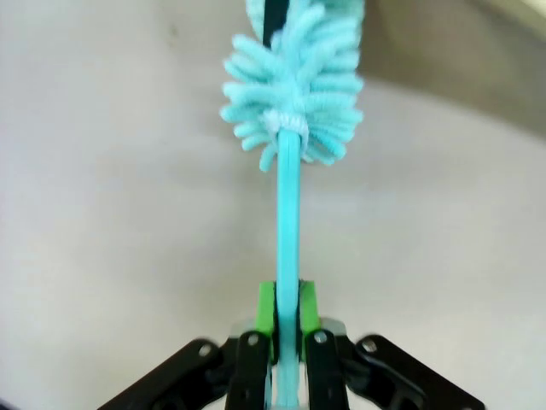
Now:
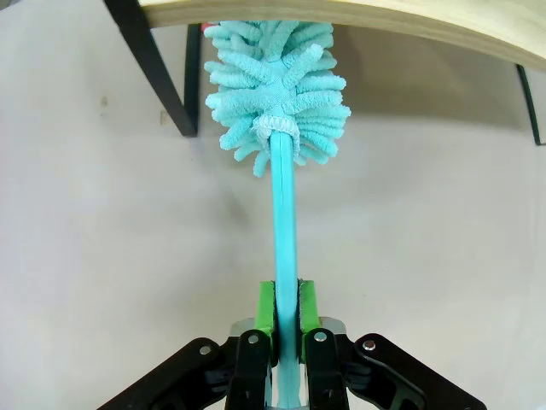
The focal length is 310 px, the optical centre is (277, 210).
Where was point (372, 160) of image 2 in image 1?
[442, 147]
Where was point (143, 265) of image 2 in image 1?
[193, 208]
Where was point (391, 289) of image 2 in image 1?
[435, 279]
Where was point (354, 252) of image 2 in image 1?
[410, 234]
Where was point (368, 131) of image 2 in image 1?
[443, 119]
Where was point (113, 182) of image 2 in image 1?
[175, 115]
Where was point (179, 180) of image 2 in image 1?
hidden
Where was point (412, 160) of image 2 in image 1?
[477, 156]
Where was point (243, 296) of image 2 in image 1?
hidden
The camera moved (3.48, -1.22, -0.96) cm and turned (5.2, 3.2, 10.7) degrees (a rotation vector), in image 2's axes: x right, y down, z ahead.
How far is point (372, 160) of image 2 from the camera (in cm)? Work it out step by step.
In image 1: (442, 147)
Lens distortion: too large to triangulate
Estimated depth: about 25.5 cm
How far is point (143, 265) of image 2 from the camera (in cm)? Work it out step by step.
In image 1: (193, 208)
Lens distortion: too large to triangulate
Estimated depth: about 22.8 cm
